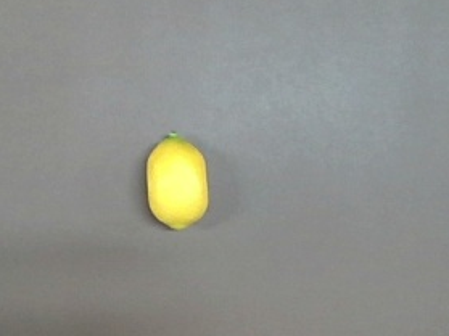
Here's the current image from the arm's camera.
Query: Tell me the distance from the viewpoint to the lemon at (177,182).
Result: Around 574 mm.
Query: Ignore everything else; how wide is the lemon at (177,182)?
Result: Best guess: 59 mm.
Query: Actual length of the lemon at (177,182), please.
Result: I'd put the lemon at (177,182) at 91 mm.
